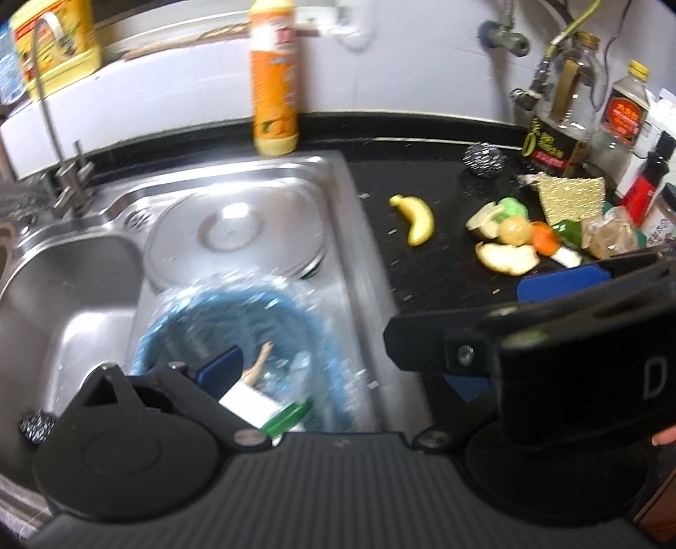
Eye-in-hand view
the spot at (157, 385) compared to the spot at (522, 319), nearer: The spot at (522, 319).
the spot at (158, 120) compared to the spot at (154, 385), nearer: The spot at (154, 385).
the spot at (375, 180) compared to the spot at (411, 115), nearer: The spot at (375, 180).
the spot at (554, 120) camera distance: 34 cm.
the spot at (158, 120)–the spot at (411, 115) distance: 38 cm.
